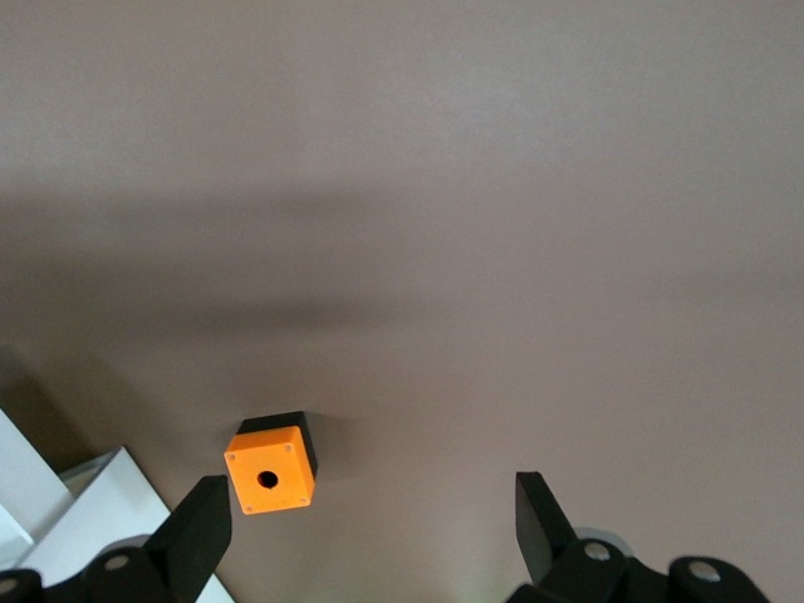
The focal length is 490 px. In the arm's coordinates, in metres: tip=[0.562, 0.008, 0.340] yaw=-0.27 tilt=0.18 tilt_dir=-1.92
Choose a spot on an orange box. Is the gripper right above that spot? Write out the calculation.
Orange box: pixel (270, 467)
Spot straight below the gripper: (395, 264)
Gap right in the picture ≈ -0.129 m
Gap up in the picture ≈ -0.198 m
Picture right, in the arm's axes = (cos(yaw), sin(yaw)) = (cos(-0.27), sin(-0.27)) = (0.964, -0.267)
Picture up, in the arm's axes = (-sin(yaw), cos(yaw)) = (0.267, 0.964)
Move = gap right × picture right + gap up × picture up = -0.129 × (0.964, -0.267) + (-0.198) × (0.267, 0.964) = (-0.177, -0.156) m
New position = tip + move = (0.562, 0.008) + (-0.177, -0.156) = (0.385, -0.148) m
Length of the move = √((-0.177)² + (-0.156)²) = 0.236 m
Lined up (within 0.02 m)? 0.236 ≥ 0.02, so no
